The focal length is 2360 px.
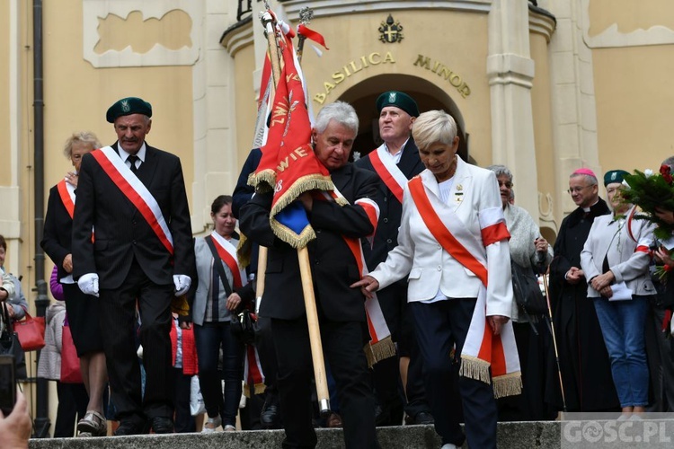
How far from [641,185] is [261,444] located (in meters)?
3.31

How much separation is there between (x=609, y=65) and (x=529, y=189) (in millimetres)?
4199

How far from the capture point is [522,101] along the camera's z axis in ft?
97.0

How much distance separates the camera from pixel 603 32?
107ft

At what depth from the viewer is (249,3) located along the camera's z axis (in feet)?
102

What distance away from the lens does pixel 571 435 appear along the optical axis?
13.6 metres

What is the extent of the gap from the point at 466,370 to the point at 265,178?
1652 millimetres

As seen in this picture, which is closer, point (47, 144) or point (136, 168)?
point (136, 168)

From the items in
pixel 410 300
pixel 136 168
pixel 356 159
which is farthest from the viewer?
pixel 356 159

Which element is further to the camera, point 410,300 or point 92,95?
point 92,95

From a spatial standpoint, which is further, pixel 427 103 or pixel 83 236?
pixel 427 103

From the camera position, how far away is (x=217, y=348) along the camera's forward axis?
60.5 feet

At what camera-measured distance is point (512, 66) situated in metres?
29.2

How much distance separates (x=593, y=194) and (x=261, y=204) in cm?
599

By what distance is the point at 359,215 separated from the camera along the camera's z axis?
12.5m

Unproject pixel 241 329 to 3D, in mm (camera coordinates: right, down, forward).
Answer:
(-736, 805, 18158)

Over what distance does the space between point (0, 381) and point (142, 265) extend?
8739mm

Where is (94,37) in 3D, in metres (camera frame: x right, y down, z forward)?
(-3.38, -2.61, 32.91)

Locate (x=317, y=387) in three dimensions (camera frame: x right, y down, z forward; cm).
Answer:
(-10, 83, 1208)

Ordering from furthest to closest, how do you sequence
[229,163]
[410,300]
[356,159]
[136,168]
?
[229,163] → [356,159] → [136,168] → [410,300]

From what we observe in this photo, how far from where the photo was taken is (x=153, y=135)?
1282 inches

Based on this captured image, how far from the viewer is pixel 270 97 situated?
18.1 metres

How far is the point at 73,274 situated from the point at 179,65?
18.5 m
